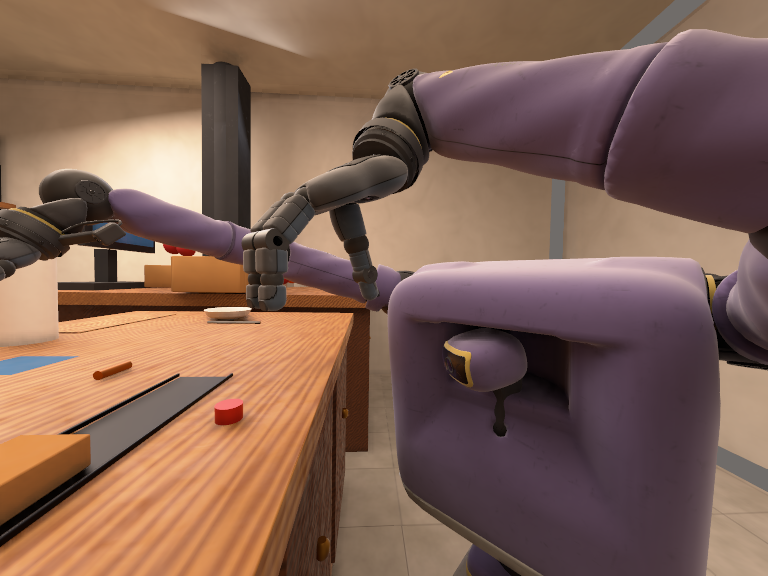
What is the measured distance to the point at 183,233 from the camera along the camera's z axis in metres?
0.462

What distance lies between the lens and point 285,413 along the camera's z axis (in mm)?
429

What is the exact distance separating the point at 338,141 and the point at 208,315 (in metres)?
2.876

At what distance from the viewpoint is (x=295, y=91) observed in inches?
131.37

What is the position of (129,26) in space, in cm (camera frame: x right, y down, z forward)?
(-222.8, -228.9, 249.7)

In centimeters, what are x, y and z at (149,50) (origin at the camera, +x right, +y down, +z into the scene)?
(-227.0, -229.9, 276.2)

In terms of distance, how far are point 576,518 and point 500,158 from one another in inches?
16.38

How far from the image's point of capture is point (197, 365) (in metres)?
0.649

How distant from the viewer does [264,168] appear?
3397 mm

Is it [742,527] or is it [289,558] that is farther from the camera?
[742,527]

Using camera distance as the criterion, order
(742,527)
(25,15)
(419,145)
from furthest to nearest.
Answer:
(25,15) → (742,527) → (419,145)

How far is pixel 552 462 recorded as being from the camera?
36.4 cm

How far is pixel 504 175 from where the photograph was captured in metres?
3.575

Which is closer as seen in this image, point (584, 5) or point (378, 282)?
point (378, 282)

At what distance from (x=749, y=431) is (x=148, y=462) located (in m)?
3.276

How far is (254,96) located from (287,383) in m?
3.957

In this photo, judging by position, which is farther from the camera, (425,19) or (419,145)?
(425,19)

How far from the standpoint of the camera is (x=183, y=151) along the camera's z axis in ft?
10.943

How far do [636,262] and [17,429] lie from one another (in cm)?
82.7

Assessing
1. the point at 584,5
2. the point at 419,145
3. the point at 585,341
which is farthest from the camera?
the point at 584,5

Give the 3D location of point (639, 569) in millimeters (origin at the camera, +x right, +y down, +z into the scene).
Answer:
(273, 301, 305)

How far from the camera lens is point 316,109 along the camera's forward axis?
3409 millimetres
